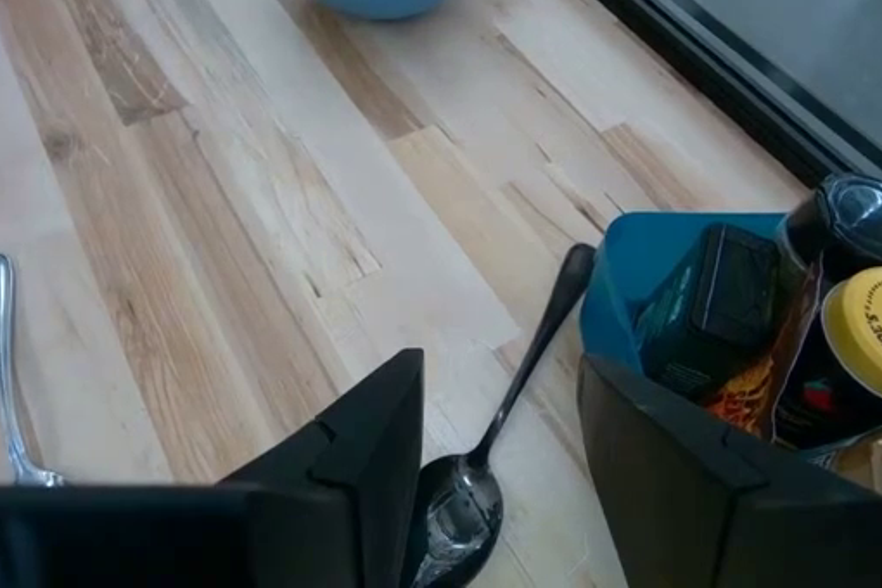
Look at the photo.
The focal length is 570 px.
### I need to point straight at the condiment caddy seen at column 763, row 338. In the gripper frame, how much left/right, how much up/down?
107 mm right, 39 mm down

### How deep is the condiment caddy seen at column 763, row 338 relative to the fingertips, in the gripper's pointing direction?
95 mm

